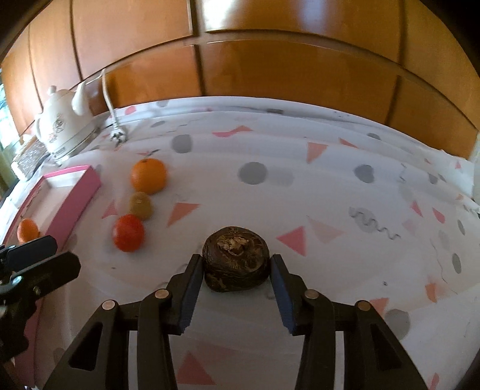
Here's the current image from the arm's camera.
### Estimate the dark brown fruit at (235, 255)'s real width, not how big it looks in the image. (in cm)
About 4.1 cm

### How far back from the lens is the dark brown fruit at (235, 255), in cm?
About 10.7 cm

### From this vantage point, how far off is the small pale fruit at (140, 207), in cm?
About 14.5 cm

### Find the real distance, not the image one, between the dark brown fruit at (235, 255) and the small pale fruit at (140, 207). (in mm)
About 95 mm

